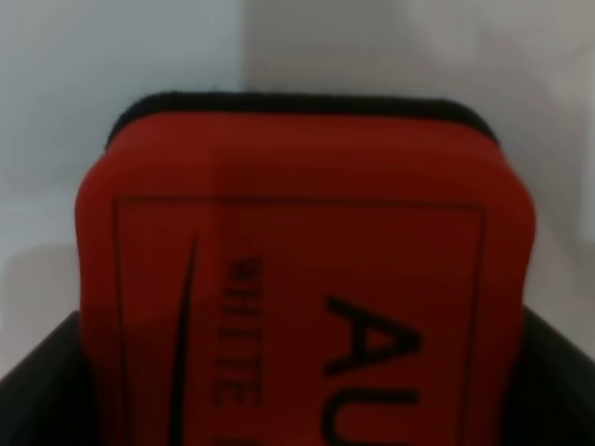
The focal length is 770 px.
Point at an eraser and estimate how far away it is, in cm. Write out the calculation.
Position in the image: (307, 266)
Endpoints: (80, 276), (525, 276)
Apparent span = 525 − 80 = 445 px
Real span ≈ 5.3 cm
Depth = focal length × real span / apparent span = 770 × 5.3 / 445 = 9.2 cm
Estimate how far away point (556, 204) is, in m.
0.108
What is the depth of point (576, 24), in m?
0.099
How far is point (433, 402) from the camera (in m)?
0.098
